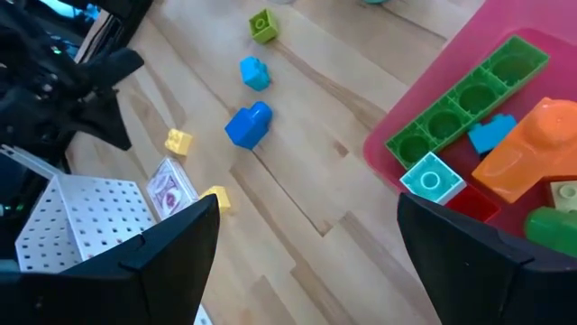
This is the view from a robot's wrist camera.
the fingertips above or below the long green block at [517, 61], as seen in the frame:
below
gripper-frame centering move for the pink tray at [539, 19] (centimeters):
right 20.3, then up 8.1
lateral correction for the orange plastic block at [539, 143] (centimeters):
right 13.9
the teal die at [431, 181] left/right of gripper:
right
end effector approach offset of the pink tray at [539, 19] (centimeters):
17.7
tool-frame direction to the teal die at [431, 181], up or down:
down
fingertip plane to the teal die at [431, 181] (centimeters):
10.3
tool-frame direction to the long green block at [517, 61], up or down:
up
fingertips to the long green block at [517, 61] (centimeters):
22.4
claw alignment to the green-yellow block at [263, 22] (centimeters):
left 4.2, then up 9.2
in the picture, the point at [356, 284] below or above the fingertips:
below
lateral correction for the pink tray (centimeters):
right 20.3
